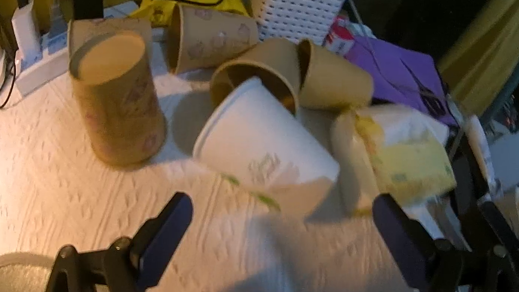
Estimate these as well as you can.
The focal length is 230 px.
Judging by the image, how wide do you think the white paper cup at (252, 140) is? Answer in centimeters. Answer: Approx. 5.5 cm.
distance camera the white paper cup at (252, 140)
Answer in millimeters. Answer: Approx. 130 mm.
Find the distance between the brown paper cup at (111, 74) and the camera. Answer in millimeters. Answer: Approx. 95 mm.
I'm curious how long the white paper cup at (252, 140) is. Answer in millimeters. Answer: Approx. 84 mm.
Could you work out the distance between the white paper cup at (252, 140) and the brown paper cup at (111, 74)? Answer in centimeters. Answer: Approx. 8.9 cm.
